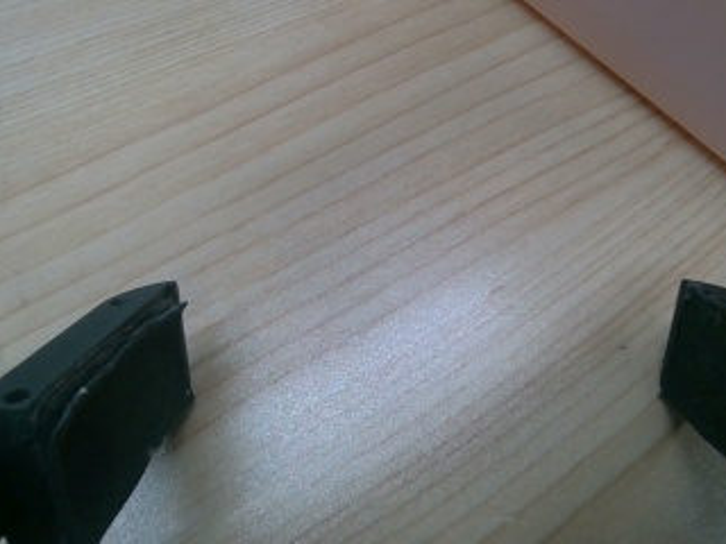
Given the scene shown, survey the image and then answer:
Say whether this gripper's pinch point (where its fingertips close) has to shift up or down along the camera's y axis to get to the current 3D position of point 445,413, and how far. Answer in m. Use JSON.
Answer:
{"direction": "down", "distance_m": 0.021}

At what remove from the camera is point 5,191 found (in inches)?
4.90

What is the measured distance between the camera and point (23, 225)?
120 mm

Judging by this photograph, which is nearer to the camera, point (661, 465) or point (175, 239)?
point (661, 465)

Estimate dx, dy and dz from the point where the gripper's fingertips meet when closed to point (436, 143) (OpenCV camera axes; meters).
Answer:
(0.008, -0.041, 0.015)

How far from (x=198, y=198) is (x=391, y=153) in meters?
0.050

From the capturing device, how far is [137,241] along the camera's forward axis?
0.118 metres

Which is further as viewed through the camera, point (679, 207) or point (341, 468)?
point (679, 207)

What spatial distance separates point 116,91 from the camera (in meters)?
0.138

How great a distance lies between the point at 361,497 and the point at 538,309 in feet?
0.178

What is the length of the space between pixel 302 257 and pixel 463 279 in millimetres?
37

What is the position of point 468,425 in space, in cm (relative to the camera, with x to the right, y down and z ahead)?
(2.1, 3.1, 9.8)

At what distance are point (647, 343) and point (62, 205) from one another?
0.141 meters

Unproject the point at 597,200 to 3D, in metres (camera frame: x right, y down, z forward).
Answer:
(0.058, -0.018, 0.120)

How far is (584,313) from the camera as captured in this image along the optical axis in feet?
0.353

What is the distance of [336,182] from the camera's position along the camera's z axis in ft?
0.406

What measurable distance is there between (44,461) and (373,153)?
9.7cm

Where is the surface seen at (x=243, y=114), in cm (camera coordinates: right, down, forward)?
(-3.2, -4.3, 13.4)

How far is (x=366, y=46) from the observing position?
5.67 inches

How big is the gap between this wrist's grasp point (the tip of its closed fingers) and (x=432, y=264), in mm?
10

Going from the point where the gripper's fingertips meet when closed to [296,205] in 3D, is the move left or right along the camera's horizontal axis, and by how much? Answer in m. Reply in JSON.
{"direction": "left", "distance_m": 0.028}

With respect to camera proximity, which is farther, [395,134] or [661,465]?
[395,134]

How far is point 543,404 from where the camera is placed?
0.099 meters

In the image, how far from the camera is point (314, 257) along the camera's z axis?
0.115 metres

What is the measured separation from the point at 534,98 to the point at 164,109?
10.2cm
